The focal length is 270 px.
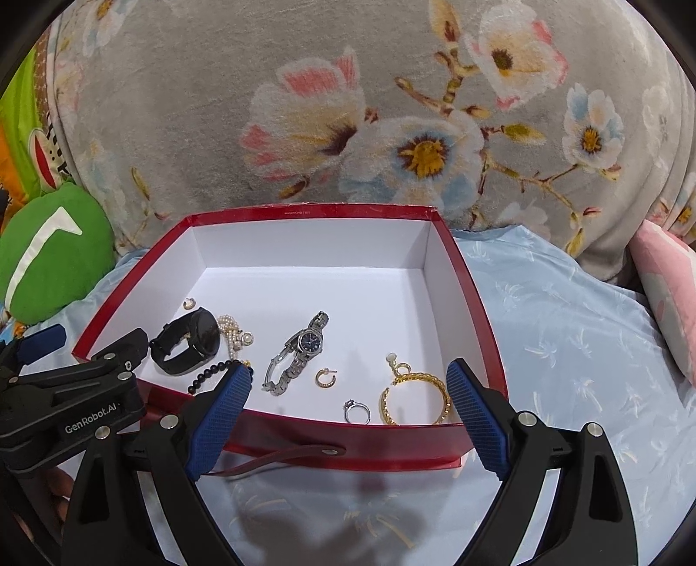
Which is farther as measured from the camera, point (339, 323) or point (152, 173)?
point (152, 173)

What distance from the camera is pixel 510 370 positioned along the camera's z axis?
0.799 ft

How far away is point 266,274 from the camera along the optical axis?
34.8 cm

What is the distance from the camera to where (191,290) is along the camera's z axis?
328 millimetres

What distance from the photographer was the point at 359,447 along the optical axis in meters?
0.14

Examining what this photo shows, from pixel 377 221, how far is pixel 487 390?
0.25m

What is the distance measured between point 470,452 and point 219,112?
1.578ft

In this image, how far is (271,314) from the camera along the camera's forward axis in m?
0.29

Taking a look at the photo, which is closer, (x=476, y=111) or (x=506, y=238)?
(x=476, y=111)

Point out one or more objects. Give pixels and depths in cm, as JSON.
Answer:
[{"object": "red box", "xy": [305, 209], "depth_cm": 30.0}]

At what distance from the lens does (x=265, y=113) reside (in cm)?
28.8

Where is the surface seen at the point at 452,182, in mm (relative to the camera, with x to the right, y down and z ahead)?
(153, -164, 360)

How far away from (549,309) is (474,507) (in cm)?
28.2

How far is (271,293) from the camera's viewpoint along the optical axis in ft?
1.04

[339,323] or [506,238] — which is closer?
[339,323]

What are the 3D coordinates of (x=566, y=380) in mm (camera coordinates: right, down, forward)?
(247, 100, 223)

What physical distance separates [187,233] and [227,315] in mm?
134

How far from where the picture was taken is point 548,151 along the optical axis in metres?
0.29
